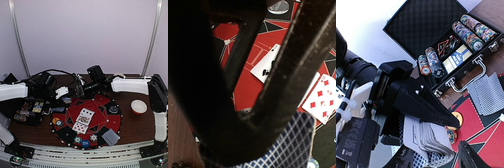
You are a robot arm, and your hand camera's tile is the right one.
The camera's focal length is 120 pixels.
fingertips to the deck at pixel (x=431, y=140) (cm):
0.7
